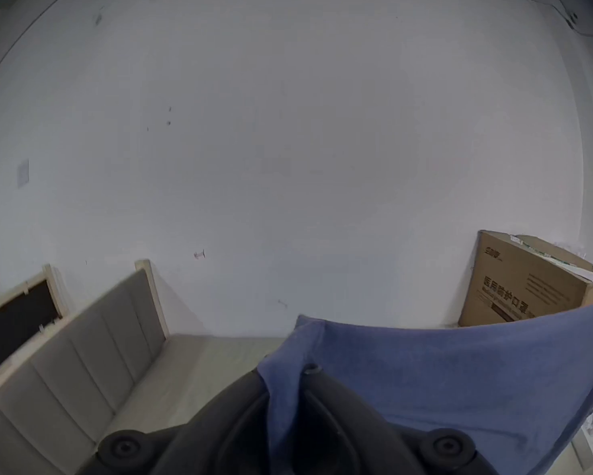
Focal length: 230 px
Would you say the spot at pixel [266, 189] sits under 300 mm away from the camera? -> No
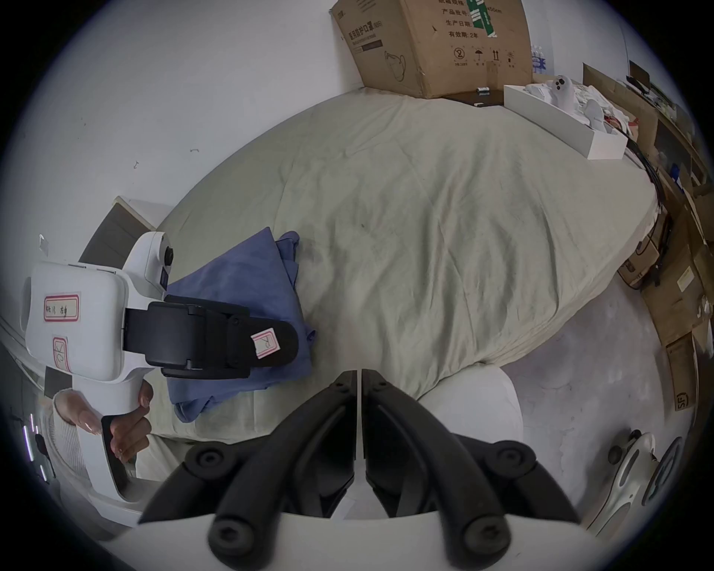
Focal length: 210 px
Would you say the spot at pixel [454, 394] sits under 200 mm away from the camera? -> Yes
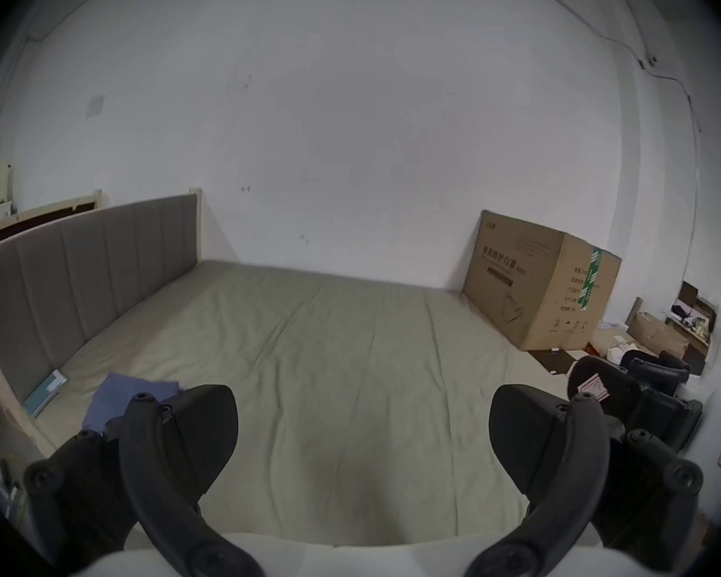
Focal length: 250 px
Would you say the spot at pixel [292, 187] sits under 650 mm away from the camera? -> No
